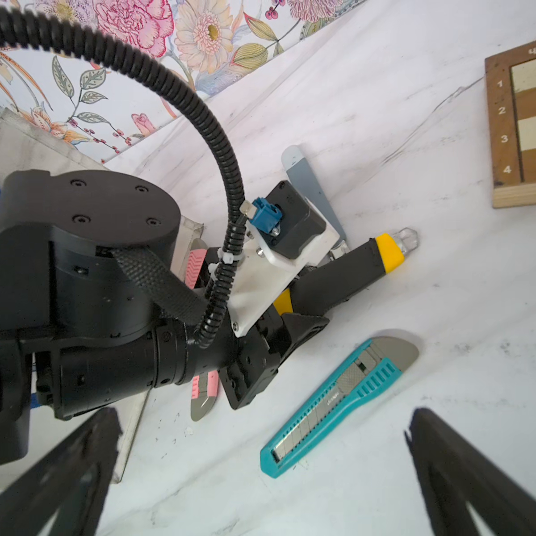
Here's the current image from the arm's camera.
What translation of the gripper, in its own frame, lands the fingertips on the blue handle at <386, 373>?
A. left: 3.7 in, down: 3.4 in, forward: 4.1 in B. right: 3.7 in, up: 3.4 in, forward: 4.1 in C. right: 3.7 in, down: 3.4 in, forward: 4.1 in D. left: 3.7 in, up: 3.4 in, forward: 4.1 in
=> C. right: 3.7 in, down: 3.4 in, forward: 4.1 in
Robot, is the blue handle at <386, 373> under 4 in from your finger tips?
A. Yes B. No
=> B. No
